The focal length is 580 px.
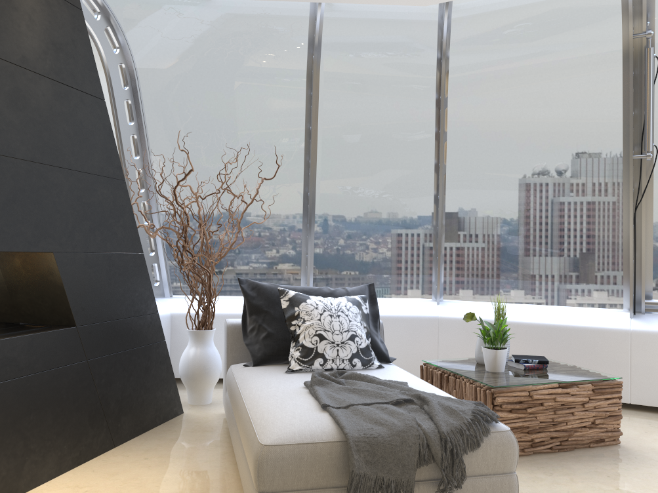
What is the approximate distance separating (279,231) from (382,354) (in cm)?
203

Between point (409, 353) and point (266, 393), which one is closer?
point (266, 393)

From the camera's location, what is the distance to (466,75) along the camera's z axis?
5.09m

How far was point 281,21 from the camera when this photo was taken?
4816 millimetres

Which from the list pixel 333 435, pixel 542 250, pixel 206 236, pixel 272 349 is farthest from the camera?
pixel 542 250

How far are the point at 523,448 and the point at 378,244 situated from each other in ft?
8.46

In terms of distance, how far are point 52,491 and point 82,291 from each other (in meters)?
1.00

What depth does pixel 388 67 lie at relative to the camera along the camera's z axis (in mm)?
5132

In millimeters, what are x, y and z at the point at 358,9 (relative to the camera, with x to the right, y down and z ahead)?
(240, -1927, 4721)

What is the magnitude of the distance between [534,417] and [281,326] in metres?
1.65

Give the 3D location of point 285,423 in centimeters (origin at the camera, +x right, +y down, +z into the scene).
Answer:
(-19, 76, 250)

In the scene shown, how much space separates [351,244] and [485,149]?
59.7 inches

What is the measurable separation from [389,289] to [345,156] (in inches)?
54.6

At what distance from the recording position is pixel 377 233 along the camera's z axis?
18.3 feet

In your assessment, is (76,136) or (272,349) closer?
(76,136)

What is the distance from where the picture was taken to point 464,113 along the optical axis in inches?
205

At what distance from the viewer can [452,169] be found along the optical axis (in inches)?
212

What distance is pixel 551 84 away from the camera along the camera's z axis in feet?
15.7

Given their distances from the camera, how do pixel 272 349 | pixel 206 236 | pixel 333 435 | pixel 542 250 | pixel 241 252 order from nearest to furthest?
pixel 333 435 → pixel 272 349 → pixel 206 236 → pixel 542 250 → pixel 241 252

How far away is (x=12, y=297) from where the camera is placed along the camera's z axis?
3.16 metres

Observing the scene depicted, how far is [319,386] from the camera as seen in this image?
298 cm

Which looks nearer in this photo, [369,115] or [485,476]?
[485,476]

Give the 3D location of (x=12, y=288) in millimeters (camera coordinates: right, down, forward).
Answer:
(-1700, 224, 3129)
